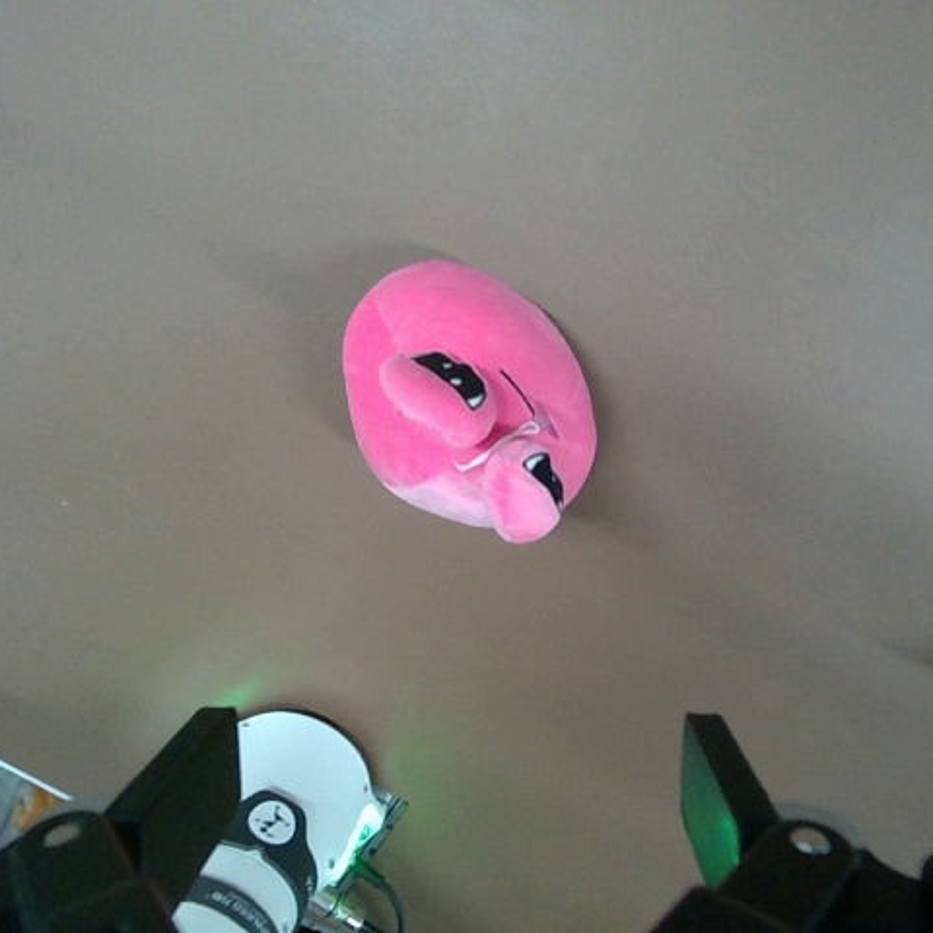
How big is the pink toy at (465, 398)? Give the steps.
True size ~ 17.5 cm
Edges: (346, 330), (587, 468)
Apparent size = sqrt((587 - 346)**2 + (468 - 330)**2) = 278 px
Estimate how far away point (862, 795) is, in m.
0.62
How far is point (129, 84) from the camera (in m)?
0.50
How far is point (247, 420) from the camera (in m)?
0.57
